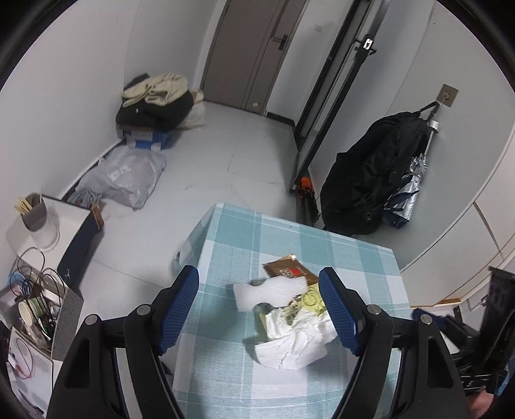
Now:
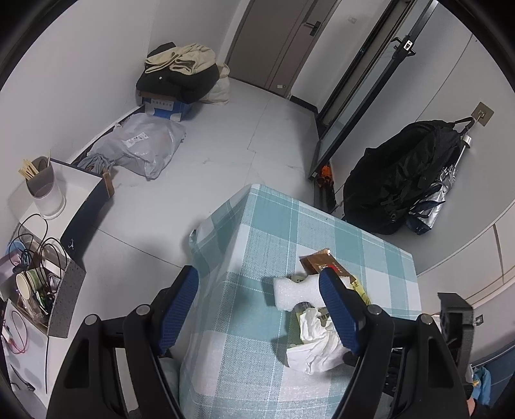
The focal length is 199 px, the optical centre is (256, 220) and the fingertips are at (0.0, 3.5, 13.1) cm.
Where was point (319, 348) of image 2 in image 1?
[288, 345]
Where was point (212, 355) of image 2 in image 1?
[183, 354]
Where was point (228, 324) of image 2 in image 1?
[196, 326]
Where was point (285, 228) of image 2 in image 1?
[247, 240]
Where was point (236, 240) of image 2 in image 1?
[201, 255]
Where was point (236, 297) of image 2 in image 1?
[202, 304]
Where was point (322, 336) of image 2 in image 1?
[288, 333]
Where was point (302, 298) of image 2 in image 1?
[259, 300]
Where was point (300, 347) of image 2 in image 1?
[267, 344]
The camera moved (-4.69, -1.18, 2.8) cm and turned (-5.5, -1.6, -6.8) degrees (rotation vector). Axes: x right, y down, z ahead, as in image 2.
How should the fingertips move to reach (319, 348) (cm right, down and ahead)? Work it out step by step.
Same point in image 1: (288, 345)
Lens distortion: too large to triangulate
Estimated depth ≈ 17.8 cm
Right of the camera ≈ 7.0 cm
Down from the camera ≈ 14.1 cm
Offset = (right, down, depth) - fingertips = (7.0, 14.1, 17.8) - (0.0, 3.5, 13.1) = (7.0, 10.6, 4.7) cm
Would the fingertips close on that exact spot? no
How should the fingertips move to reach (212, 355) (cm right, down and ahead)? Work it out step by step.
Same point in image 1: (183, 354)
Lens distortion: too large to triangulate
Estimated depth ≈ 15.7 cm
Right of the camera ≈ -4.2 cm
Down from the camera ≈ 13.0 cm
Offset = (right, down, depth) - fingertips = (-4.2, 13.0, 15.7) - (0.0, 3.5, 13.1) = (-4.2, 9.5, 2.6) cm
Would the fingertips close on that exact spot? no
